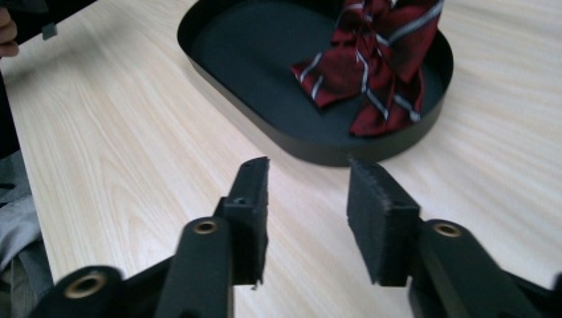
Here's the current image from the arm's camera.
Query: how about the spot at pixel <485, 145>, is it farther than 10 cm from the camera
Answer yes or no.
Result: Yes.
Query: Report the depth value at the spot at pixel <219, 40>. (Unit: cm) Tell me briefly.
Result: About 33.2 cm from the camera.
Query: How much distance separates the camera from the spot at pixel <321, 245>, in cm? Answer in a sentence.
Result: It's roughly 18.3 cm from the lens.
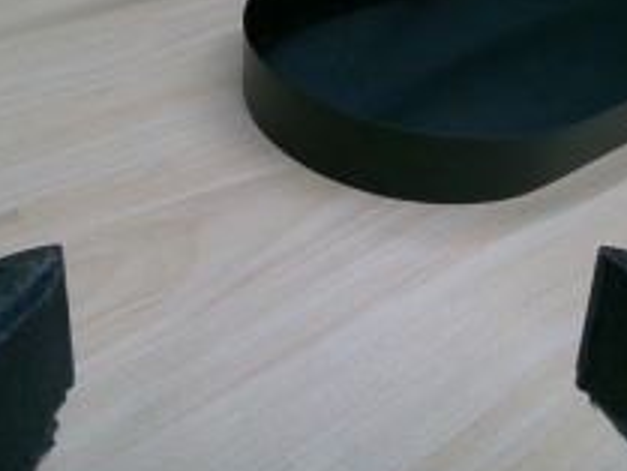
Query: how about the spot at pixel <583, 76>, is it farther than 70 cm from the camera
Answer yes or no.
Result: No.
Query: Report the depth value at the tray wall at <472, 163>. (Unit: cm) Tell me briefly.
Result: About 23.1 cm from the camera.
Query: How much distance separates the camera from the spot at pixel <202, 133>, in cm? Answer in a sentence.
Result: It's roughly 26.0 cm from the lens.
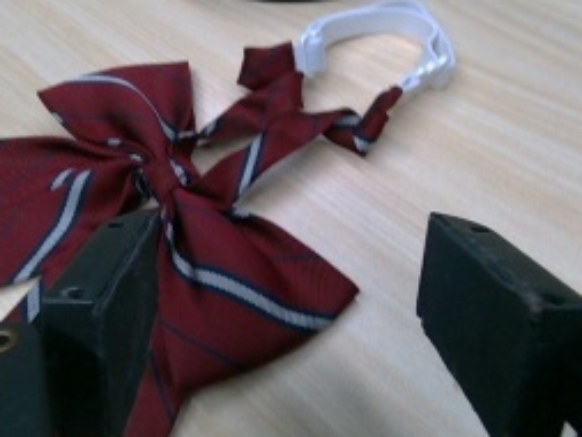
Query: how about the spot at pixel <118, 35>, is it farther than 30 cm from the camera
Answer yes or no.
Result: No.
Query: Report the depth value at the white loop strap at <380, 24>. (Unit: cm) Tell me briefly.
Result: About 21.0 cm from the camera.
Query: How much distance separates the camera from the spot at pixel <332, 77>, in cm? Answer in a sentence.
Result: It's roughly 19.9 cm from the lens.
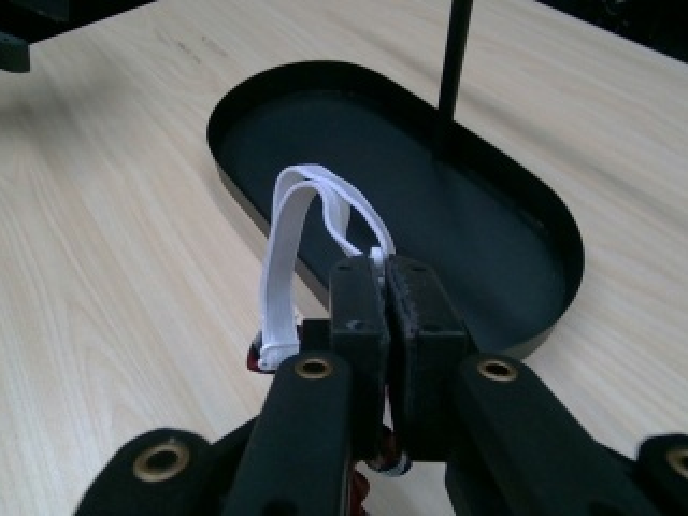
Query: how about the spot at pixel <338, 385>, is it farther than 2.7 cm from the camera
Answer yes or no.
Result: Yes.
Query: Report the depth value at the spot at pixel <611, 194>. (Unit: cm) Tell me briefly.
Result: About 32.9 cm from the camera.
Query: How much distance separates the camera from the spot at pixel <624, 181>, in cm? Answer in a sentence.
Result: It's roughly 33.6 cm from the lens.
